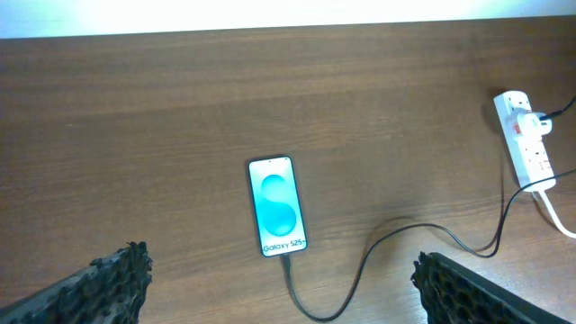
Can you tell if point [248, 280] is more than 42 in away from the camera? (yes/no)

No

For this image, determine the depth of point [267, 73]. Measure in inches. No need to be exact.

The depth is 22 in.

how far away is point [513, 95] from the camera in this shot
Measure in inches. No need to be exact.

Depth: 24 in.

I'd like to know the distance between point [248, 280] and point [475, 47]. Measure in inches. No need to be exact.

Approximately 27 in.

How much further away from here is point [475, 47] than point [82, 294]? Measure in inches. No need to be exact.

It's 23 in deeper.

